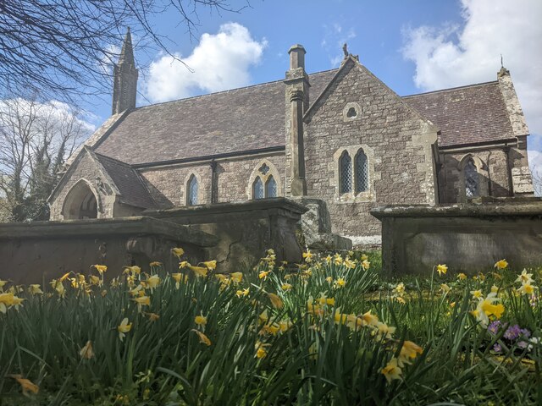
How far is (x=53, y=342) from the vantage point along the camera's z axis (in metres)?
1.80

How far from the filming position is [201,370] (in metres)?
1.75

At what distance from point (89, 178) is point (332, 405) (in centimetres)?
1939

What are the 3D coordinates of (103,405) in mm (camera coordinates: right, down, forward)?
(-592, 718, 1410)

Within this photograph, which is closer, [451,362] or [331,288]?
[451,362]

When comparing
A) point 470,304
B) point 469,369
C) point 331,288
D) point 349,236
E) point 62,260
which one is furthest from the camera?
point 349,236

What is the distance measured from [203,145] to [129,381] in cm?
2044

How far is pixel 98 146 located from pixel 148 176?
18.5ft

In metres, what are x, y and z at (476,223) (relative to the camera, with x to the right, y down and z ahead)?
(2.68, 0.27, 5.21)

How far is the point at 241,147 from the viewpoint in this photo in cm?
2005

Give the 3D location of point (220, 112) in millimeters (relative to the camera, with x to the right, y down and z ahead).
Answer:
(-2971, -5317, 23500)

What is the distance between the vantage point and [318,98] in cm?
1585

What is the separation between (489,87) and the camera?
1934cm

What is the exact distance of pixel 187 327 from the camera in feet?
6.58

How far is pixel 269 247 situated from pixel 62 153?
108 feet

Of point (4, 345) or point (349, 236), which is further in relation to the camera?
point (349, 236)

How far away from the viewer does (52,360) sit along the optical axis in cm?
170

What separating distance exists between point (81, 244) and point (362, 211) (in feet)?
37.3

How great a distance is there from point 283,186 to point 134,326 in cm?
1703

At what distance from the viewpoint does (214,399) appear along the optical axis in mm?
1381

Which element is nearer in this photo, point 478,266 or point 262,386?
point 262,386

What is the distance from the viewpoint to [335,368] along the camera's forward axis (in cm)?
147

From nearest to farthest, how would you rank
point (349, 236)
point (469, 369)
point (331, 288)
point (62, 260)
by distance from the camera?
1. point (469, 369)
2. point (331, 288)
3. point (62, 260)
4. point (349, 236)
